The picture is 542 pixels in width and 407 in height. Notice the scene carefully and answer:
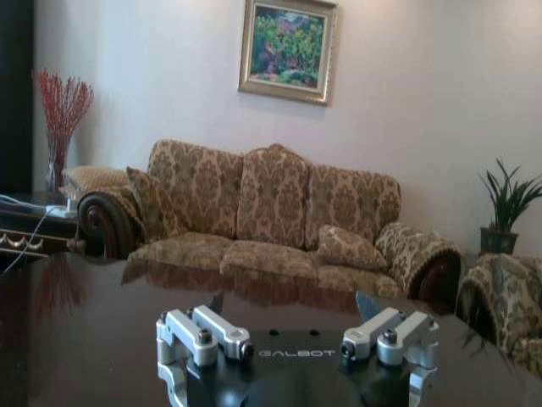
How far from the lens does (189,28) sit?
95.97 inches

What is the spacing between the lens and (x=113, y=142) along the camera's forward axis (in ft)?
8.17

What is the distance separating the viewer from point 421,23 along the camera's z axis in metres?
2.44

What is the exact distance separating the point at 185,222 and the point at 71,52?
63.48 inches

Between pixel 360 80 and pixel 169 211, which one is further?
pixel 360 80

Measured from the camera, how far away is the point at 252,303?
3.239 feet

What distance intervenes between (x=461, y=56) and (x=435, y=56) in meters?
0.23

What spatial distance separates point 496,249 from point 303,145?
175.8 centimetres

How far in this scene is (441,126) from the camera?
2489 millimetres

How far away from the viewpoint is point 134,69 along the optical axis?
2457mm

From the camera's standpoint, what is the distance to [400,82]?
2.47 meters

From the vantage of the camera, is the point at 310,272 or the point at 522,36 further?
the point at 522,36

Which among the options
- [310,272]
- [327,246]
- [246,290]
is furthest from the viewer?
[327,246]

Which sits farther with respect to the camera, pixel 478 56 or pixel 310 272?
pixel 478 56

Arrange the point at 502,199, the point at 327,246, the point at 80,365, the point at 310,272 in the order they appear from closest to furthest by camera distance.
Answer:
the point at 80,365 < the point at 310,272 < the point at 327,246 < the point at 502,199

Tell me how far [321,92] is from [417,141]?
94.2 centimetres

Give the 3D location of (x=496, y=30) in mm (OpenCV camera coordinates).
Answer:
(2000, -1185, 2444)

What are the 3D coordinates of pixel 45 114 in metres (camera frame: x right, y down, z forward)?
(-1.875, -0.569, 2.255)

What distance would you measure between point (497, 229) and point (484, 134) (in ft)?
2.18

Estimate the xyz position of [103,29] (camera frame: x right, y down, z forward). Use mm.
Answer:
(-1505, -1186, 2435)

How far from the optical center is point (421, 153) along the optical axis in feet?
8.20

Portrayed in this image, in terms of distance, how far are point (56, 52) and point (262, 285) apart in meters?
2.62

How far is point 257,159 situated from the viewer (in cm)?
224.7
